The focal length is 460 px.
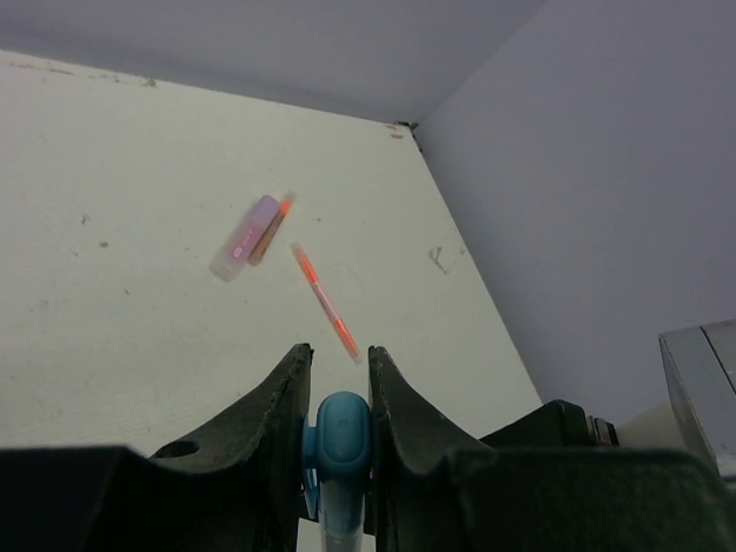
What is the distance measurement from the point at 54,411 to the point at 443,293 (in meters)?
0.47

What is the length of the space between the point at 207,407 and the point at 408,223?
0.40 metres

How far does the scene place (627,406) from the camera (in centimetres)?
65.3

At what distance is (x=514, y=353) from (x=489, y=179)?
0.29 m

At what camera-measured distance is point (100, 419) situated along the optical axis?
33.4 centimetres

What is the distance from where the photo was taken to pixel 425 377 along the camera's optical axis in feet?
1.84

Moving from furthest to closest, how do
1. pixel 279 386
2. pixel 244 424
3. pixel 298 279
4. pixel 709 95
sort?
pixel 709 95 → pixel 298 279 → pixel 279 386 → pixel 244 424

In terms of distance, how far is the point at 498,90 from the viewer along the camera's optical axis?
0.75 metres

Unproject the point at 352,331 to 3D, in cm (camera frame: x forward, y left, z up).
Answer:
(52.1, 1.7, -6.3)

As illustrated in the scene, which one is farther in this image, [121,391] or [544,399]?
[544,399]

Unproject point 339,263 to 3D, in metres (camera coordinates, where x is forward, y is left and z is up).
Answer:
(0.558, 0.034, 0.016)

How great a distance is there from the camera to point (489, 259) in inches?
31.01

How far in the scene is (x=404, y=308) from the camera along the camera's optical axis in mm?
593

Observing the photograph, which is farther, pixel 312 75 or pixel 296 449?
pixel 312 75

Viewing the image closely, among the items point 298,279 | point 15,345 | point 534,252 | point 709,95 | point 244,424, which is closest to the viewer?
point 244,424

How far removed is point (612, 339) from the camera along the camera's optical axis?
66.0 cm

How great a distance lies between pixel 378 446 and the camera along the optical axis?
9.8cm

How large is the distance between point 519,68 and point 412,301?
0.42 m

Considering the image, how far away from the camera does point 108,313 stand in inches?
14.59

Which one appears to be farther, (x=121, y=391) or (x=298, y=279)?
(x=298, y=279)

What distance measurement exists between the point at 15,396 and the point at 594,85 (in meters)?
0.75

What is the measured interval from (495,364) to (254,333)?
0.37 meters

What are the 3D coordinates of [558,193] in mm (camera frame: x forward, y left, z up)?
(698, -292, 126)
